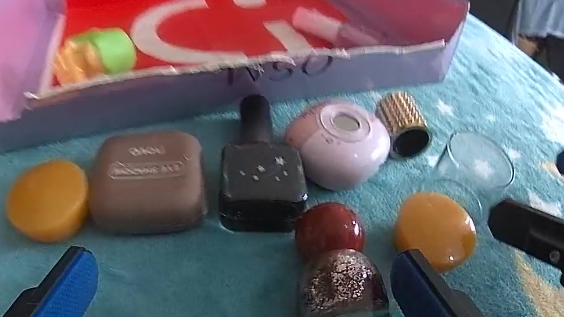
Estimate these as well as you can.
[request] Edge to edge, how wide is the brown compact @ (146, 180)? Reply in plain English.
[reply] To fit around the brown compact @ (146, 180), the fingers should spread 4.5 cm.
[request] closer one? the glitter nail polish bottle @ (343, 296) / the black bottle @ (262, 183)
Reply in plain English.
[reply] When the glitter nail polish bottle @ (343, 296) and the black bottle @ (262, 183) are compared by distance to the camera, the closer is the glitter nail polish bottle.
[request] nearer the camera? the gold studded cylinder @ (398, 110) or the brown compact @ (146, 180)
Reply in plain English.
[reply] Between the gold studded cylinder @ (398, 110) and the brown compact @ (146, 180), the lens is nearest to the brown compact.
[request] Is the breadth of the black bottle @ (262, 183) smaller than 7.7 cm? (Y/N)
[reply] Y
